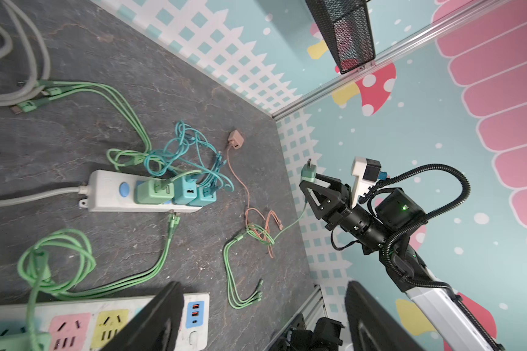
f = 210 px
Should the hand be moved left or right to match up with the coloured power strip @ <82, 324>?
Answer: left
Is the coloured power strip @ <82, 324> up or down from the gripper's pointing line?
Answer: down
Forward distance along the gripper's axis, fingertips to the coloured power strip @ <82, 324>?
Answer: 7.8 cm
